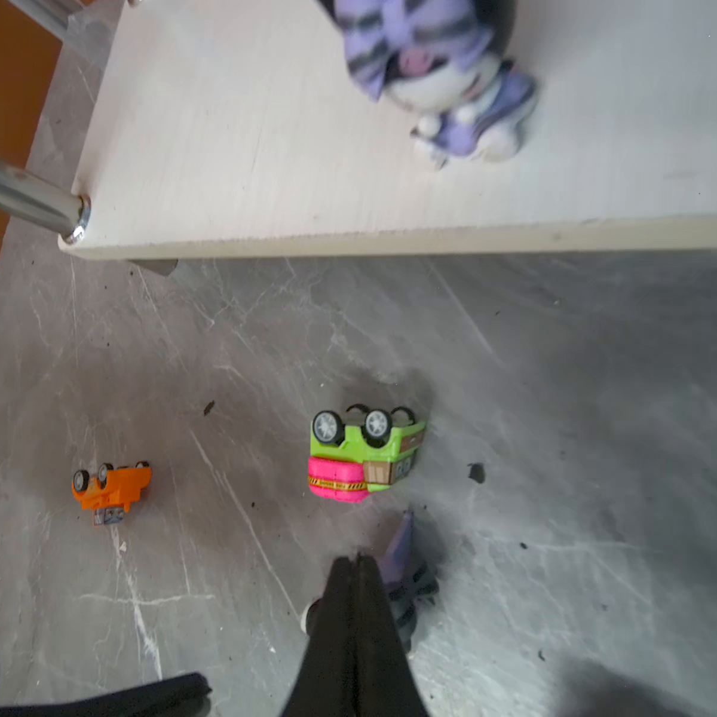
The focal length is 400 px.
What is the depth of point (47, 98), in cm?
52.3
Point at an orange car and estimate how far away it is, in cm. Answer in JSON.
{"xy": [110, 499], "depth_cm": 25.2}
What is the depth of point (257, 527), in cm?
21.5
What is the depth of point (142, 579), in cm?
25.4
